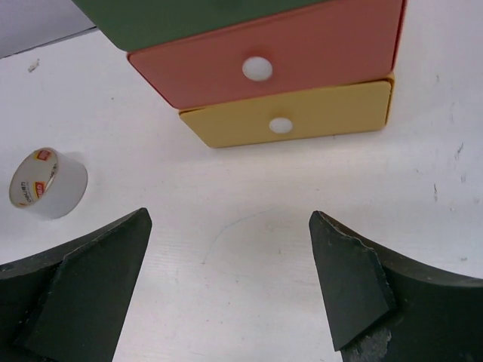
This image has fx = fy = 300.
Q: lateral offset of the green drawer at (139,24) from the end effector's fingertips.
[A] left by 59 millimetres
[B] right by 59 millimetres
[A]
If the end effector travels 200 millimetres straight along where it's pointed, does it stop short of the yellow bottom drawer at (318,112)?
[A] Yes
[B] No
[B]
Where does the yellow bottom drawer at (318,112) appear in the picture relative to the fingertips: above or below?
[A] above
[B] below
[A]
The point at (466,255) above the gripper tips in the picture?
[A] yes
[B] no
[B]
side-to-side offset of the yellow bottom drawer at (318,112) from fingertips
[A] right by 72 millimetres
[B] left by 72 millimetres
[A]
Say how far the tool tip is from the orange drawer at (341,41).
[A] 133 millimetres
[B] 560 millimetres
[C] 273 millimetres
[A]
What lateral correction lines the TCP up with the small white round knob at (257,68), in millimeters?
Right by 17 millimetres
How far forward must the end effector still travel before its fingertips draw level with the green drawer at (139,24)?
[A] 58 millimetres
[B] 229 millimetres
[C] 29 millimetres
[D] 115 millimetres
[D]
